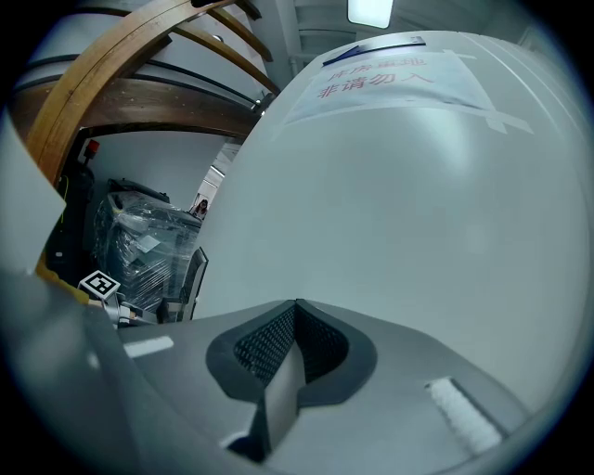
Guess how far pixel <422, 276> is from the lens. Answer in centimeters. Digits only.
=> 6.5
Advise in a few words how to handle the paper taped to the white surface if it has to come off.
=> Peel the tape slowly to avoid tearing.
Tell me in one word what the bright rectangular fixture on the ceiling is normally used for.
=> Lighting
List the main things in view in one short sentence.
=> There is a white door-like panel with a taped paper sign, curved wooden beams, a plastic-wrapped item, a cube with a black-and-white marker and a gripper.
